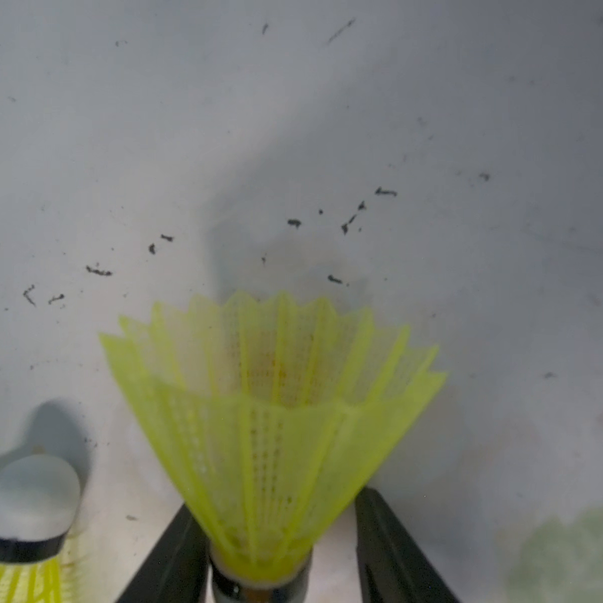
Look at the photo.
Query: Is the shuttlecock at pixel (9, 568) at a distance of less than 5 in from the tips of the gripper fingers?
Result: Yes
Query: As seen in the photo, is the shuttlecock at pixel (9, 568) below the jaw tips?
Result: Yes
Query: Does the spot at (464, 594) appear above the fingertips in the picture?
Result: No
